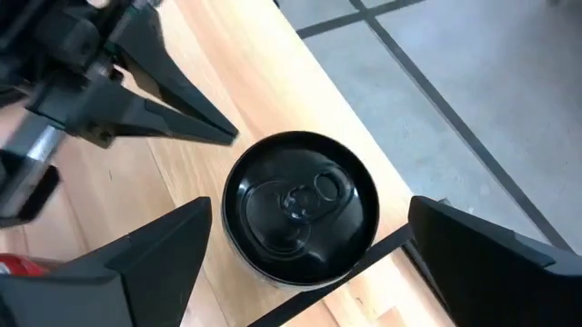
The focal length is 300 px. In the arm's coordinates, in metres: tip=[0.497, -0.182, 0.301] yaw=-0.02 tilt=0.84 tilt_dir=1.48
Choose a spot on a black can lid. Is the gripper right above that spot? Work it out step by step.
Black can lid: at (300, 204)
Going straight down, the gripper lands at: (307, 231)
Error right in the picture ≈ -0.003 m
Error up in the picture ≈ 0.012 m
Picture right, in the arm's axes = (cos(yaw), sin(yaw)) = (cos(-0.02), sin(-0.02)) = (1.000, -0.020)
Picture up, in the arm's axes = (-sin(yaw), cos(yaw)) = (0.020, 1.000)
Move = error right × picture right + error up × picture up = -0.003 × (1.000, -0.020) + 0.012 × (0.020, 1.000) = (-0.003, 0.012) m
Goal = tip + move = (0.497, -0.182) + (-0.003, 0.012) = (0.494, -0.170) m
Length of the move = √((-0.003)² + 0.012²) = 0.012 m
Lined up (within 0.02 m)? 0.012 < 0.02, so yes
